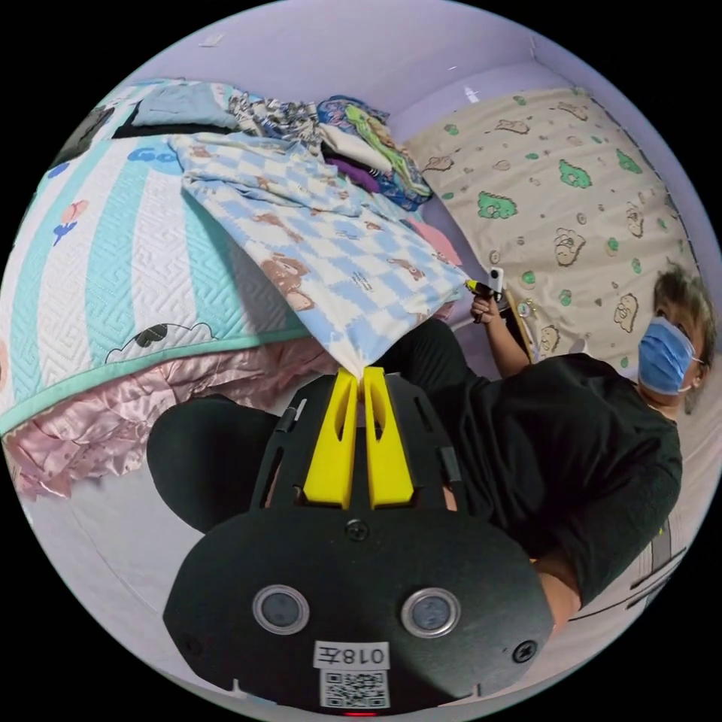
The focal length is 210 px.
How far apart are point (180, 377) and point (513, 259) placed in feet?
5.306

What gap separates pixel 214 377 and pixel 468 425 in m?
0.473

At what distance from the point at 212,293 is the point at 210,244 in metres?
0.089

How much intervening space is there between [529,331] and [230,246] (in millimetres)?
1469

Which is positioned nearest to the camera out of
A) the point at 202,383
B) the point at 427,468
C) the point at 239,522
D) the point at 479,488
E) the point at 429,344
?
the point at 239,522

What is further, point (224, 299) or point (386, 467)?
point (224, 299)

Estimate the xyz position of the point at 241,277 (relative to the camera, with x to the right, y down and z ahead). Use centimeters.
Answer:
(-20.1, -14.5, 29.2)

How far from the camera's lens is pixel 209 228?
0.249 m

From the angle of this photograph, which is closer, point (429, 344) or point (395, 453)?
point (395, 453)

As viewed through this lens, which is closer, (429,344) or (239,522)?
(239,522)

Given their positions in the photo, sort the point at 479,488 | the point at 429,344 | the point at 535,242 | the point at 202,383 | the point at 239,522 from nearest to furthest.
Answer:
the point at 239,522 < the point at 479,488 < the point at 202,383 < the point at 429,344 < the point at 535,242

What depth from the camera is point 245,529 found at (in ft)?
0.143

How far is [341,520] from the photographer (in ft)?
0.160

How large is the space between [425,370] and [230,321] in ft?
1.763

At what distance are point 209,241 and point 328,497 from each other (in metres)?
0.392

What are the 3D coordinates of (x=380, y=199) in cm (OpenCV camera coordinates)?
(9.6, -95.3, 98.8)

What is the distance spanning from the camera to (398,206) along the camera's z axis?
3.860 ft

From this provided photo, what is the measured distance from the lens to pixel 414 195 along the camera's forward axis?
1.163 meters

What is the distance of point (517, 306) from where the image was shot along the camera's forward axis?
1056mm

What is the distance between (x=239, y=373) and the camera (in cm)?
39.0

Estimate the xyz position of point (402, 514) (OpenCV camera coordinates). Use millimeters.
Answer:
(11, 41, 50)

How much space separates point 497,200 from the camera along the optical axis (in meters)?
0.933

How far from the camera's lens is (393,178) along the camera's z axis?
953mm
